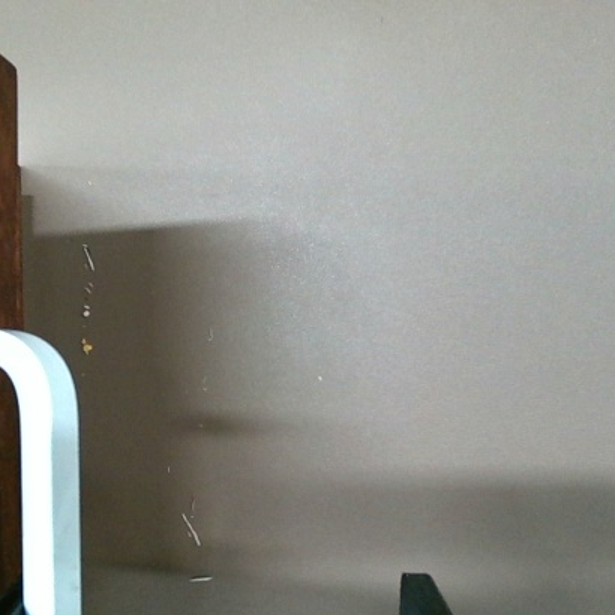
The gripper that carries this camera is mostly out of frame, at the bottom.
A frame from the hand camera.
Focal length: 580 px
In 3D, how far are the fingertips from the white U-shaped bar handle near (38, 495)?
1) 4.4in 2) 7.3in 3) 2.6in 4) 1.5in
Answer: 3)
